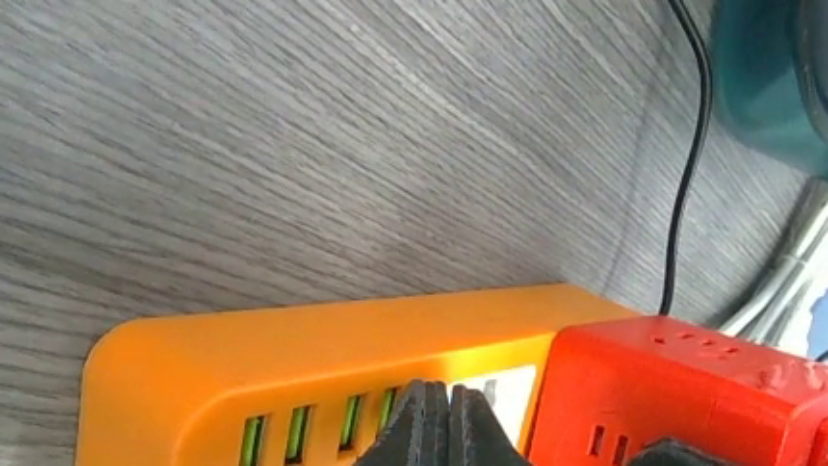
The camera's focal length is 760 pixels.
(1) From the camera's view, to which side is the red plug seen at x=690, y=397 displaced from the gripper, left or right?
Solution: Right
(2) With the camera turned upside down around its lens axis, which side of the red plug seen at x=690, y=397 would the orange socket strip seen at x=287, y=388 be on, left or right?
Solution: Right
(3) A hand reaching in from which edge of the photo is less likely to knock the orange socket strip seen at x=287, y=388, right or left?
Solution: Right
